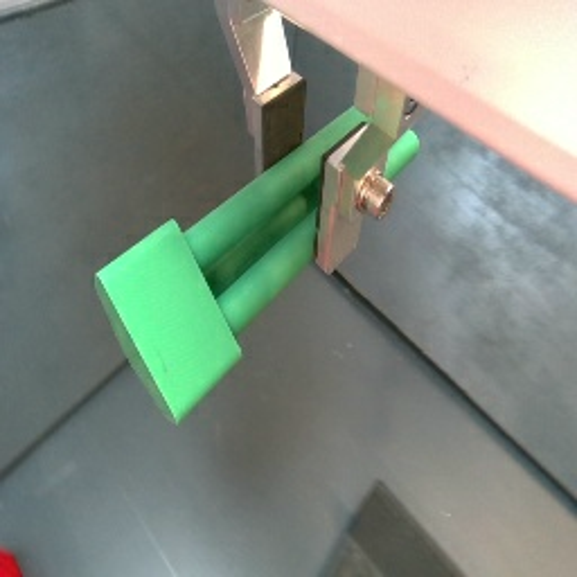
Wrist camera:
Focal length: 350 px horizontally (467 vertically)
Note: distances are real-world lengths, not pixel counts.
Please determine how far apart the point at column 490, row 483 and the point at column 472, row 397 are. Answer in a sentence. The distance separating the point at column 490, row 483 and the point at column 472, row 397 is roughly 5.6 centimetres.
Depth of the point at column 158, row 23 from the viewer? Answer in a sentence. The camera sees the point at column 158, row 23 at a depth of 31.2 centimetres.
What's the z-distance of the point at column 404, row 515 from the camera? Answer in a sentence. The point at column 404, row 515 lies at roughly 24.7 centimetres from the camera.
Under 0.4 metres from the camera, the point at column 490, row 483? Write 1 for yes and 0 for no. 1
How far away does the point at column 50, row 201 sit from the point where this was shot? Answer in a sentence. Measured from the camera, the point at column 50, row 201 is 27.0 centimetres away.
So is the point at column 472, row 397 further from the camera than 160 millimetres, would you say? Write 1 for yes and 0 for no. 1
